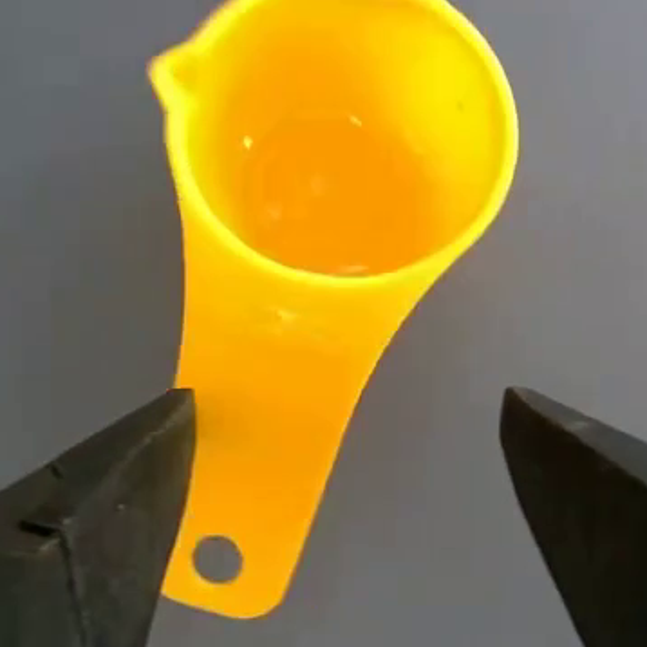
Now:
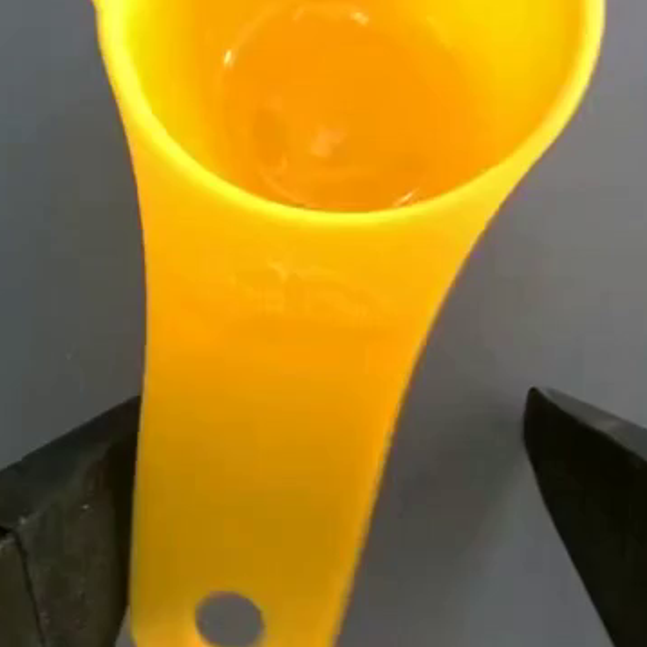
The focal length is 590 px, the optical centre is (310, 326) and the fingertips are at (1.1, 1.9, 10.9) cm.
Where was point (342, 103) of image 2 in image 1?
[337, 182]
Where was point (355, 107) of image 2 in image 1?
[346, 186]
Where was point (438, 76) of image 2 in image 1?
[409, 174]
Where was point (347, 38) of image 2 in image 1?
[347, 135]
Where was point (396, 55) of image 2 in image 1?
[381, 152]
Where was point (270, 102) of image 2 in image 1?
[278, 181]
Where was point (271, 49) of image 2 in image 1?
[285, 140]
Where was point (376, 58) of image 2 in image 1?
[366, 152]
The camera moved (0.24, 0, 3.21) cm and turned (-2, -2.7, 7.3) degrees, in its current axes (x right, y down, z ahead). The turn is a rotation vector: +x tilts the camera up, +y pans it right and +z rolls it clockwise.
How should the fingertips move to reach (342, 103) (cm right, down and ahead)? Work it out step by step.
In image 1: (337, 182)
Lens distortion: small
With the camera's turn undone = (337, 182) rotated by (2, 2.7, -7.3) degrees = (345, 156)
Parallax in y = 156 - 103 = 53 px
Pixels from centre = 156 - 326 = -170 px
Depth = (focal length * move down - pixels from centre * move ahead) / parallax = (590 * 0 - (-170) * 3.21) / 53 = (0 - (-545.7)) / 53 = 545.7 / 53 = 10.3 cm
Right of the camera = (x - centre x) * depth / focal length = (342 - 310) * 10.3 / 590 = 0.6 cm
Down from the camera = (y - centre y) * depth / focal length = (103 - 326) * 10.3 / 590 = -3.9 cm
From the fingertips = (right, down, depth) - fingertips = (0.6, -3.9, 10.3) - (1.1, 1.9, 10.9) = (-0.5, -5.8, -0.6) cm
Between the fingers? no
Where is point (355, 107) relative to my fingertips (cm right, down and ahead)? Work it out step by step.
In image 1: (346, 186)
Lens distortion: small
With the camera's turn undone = (346, 186) rotated by (2, 2.7, -7.3) degrees = (355, 158)
Parallax in y = 158 - 107 = 51 px
Pixels from centre = 158 - 326 = -168 px
Depth = (focal length * move down - pixels from centre * move ahead) / parallax = (590 * 0 - (-168) * 3.21) / 51 = (0 - (-539.28)) / 51 = 539.28 / 51 = 10.6 cm
Right of the camera = (x - centre x) * depth / focal length = (355 - 310) * 10.6 / 590 = 0.8 cm
Down from the camera = (y - centre y) * depth / focal length = (107 - 326) * 10.6 / 590 = -3.9 cm
From the fingertips = (right, down, depth) - fingertips = (0.8, -3.9, 10.6) - (1.1, 1.9, 10.9) = (-0.3, -5.8, -0.3) cm
Between the fingers? no
